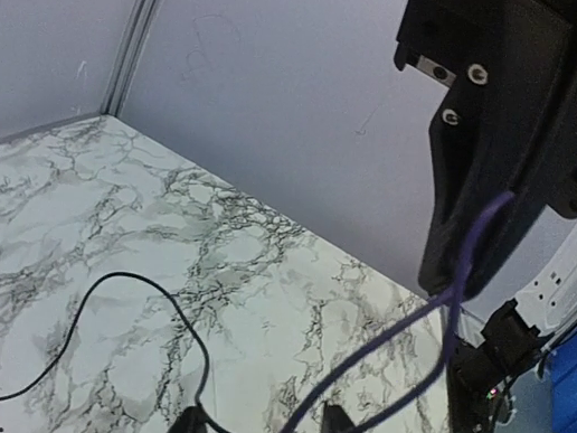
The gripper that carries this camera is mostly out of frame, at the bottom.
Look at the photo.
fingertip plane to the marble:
24.3 cm
